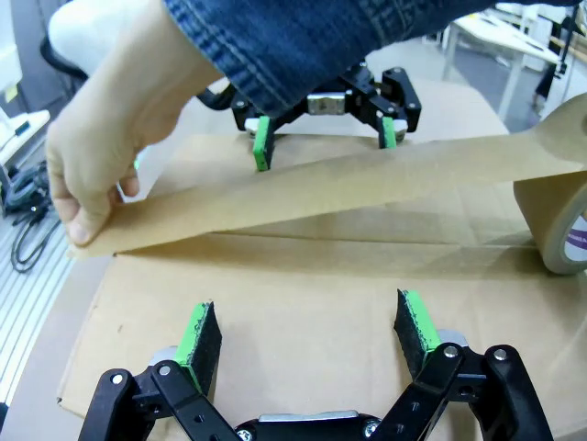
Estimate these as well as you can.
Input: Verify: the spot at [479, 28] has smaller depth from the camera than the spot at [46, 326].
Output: No.
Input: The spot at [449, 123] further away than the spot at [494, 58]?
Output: No.
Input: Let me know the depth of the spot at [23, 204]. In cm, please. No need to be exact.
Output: 57 centimeters.
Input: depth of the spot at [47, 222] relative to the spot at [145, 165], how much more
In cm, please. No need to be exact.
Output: 12 centimeters.
